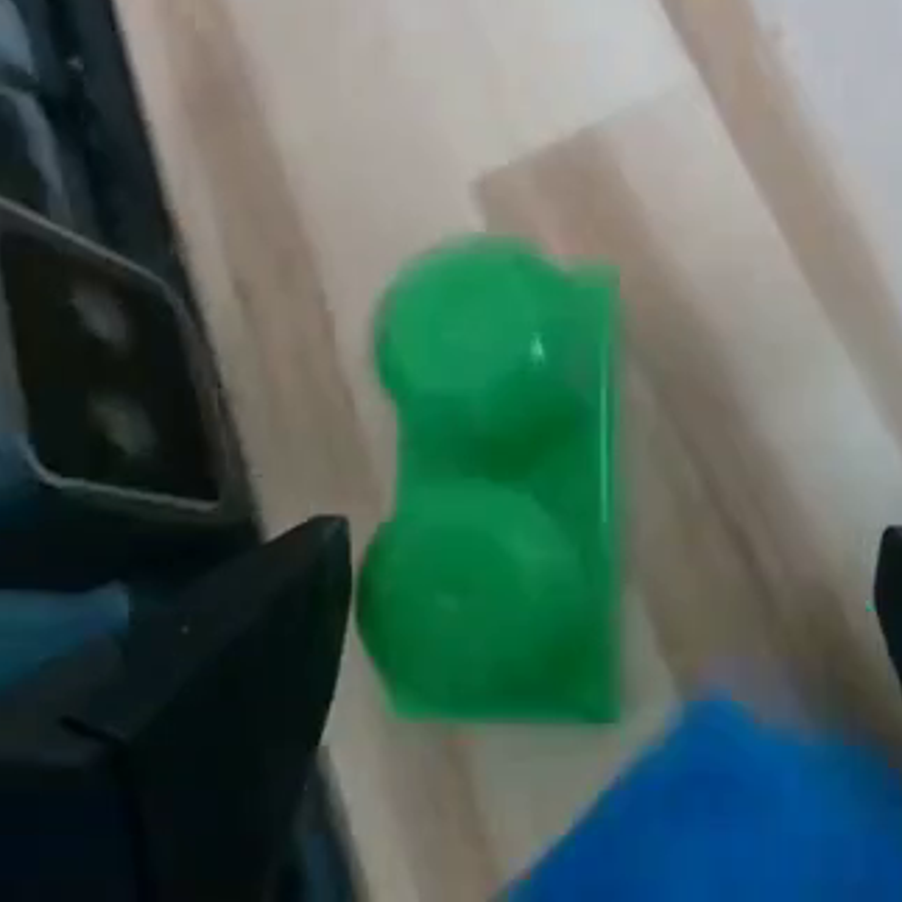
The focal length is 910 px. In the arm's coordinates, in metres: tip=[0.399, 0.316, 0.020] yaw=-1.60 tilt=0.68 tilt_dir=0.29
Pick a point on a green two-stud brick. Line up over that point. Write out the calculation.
Green two-stud brick: at (487, 526)
Spot straight below the gripper: (647, 576)
Gap right in the image ≈ -0.015 m
Gap up in the image ≈ 0.004 m
Image right, in the arm's axes = (cos(yaw), sin(yaw)) = (cos(-1.60), sin(-1.60)) = (-0.029, -1.000)
Image up, in the arm's axes = (-sin(yaw), cos(yaw)) = (1.000, -0.029)
Move = gap right · image right + gap up · image up = -0.015 · (-0.029, -1.000) + 0.004 · (1.000, -0.029) = (0.004, 0.015) m
New position = tip + move = (0.399, 0.316) + (0.004, 0.015) = (0.403, 0.331) m
Distance to move = √(0.004² + 0.015²) = 0.016 m
Lined up before the move (within 0.02 m)? 0.016 < 0.02, so yes
